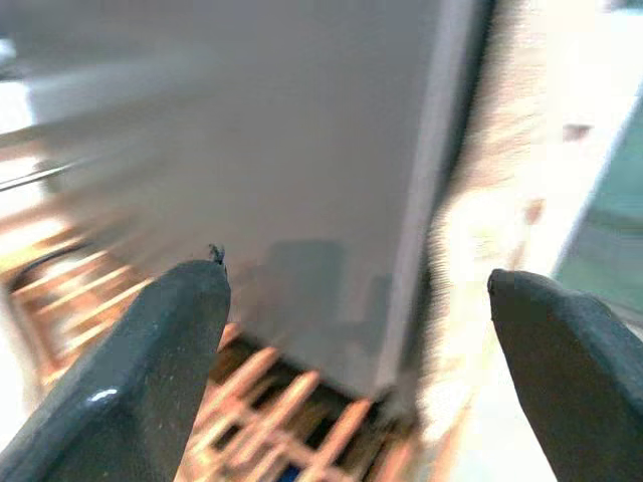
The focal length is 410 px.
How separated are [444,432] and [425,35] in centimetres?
25.2

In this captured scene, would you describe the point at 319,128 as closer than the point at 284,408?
Yes

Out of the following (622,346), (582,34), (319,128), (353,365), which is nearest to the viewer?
(622,346)

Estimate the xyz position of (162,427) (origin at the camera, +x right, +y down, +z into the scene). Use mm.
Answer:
(-27, 29, 65)

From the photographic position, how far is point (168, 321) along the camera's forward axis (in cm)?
6.7

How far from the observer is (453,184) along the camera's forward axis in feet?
0.622

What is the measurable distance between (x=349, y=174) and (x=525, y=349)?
0.488ft

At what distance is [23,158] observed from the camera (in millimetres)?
426

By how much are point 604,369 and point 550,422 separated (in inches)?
0.83

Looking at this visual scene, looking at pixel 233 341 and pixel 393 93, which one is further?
pixel 233 341

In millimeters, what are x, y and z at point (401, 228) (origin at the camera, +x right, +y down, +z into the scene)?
(40, -8, 217)

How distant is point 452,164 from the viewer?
0.602 ft

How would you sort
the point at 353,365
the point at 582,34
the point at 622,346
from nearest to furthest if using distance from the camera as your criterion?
1. the point at 622,346
2. the point at 582,34
3. the point at 353,365

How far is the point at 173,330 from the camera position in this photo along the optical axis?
0.067 meters

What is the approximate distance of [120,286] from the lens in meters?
0.426

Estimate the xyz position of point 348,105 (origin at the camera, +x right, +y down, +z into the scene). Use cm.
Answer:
(1.0, -6.7, 19.7)

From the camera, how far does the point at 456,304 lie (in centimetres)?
21.7

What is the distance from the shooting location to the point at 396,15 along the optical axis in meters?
0.164

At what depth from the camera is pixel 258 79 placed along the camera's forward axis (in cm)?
22.1

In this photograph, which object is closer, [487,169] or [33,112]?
[487,169]

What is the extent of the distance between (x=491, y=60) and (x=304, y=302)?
0.204 m

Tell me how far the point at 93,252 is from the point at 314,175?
0.368 metres
